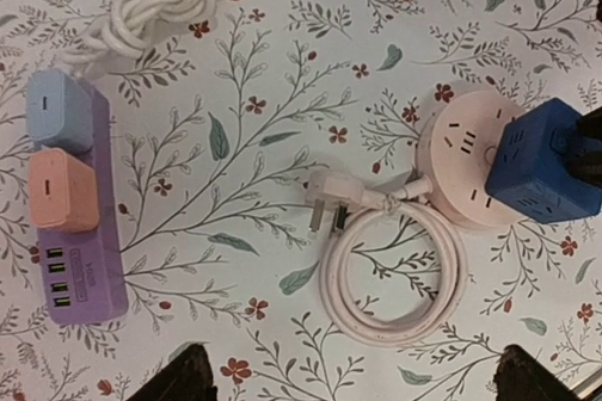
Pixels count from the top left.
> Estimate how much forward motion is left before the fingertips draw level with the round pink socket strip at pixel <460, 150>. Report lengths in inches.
Around 7.5 inches to go.
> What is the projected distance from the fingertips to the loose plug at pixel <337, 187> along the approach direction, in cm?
15.5 centimetres.
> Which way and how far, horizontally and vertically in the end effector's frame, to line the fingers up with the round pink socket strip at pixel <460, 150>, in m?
The gripper should go 0.073 metres right and 0.022 metres down.
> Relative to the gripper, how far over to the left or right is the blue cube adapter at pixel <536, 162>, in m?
Maybe 0.106 metres right.
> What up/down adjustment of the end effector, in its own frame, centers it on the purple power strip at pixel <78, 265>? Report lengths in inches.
The up/down move of the end effector in its own frame that lines it up with the purple power strip at pixel <78, 265> is 2.3 inches down.
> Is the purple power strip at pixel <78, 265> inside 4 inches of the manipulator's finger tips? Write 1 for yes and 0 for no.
0
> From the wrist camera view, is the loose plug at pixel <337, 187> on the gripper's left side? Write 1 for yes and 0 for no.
1
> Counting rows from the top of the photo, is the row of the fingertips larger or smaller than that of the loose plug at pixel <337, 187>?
The row number is larger for the fingertips.
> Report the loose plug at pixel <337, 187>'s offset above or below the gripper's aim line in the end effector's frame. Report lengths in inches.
The gripper's vertical error to the loose plug at pixel <337, 187>, expressed in its own frame, is 1.2 inches down.
